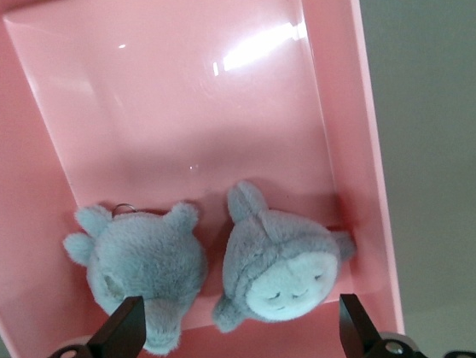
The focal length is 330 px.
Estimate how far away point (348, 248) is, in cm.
25.5
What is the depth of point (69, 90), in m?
0.26
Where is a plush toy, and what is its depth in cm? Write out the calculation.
Location: (283, 260)
Opposite edges: (238, 325), (295, 214)
Apparent size = sqrt((295 - 238)^2 + (325 - 214)^2) = 125 px
True size ≈ 9.1 cm
Depth = focal length * true size / apparent size = 330 * 9.1 / 125 = 24.0 cm
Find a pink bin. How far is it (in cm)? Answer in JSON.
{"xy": [148, 91], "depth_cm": 25.5}
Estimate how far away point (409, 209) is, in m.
0.28
